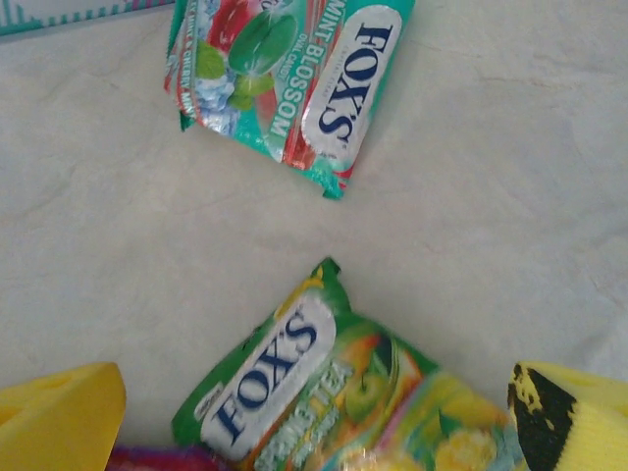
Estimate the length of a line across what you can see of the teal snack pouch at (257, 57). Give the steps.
Real size ≈ 13.7 cm
Endpoints: (172, 26), (377, 101)
Apparent size = √((377 − 172)² + (101 − 26)²) = 218 px
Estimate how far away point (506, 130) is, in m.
0.223
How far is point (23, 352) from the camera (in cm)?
26.7
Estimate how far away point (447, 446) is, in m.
0.169
